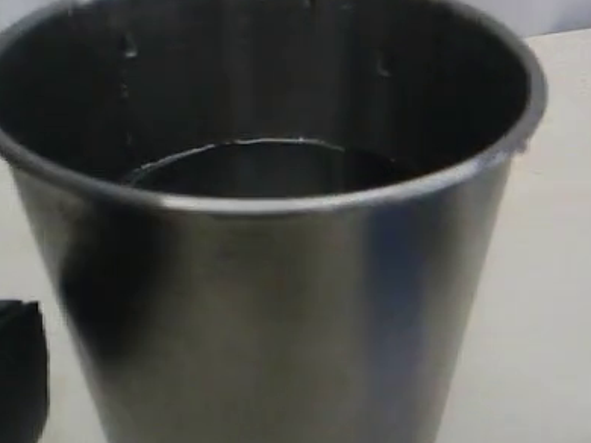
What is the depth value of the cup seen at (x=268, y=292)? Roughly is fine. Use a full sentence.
The distance from the camera to the cup seen at (x=268, y=292) is 0.09 m.
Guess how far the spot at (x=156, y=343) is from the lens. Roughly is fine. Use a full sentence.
The spot at (x=156, y=343) has a depth from the camera of 0.10 m.
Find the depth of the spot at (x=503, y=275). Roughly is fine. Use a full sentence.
From the look of it, the spot at (x=503, y=275) is 0.30 m from the camera.
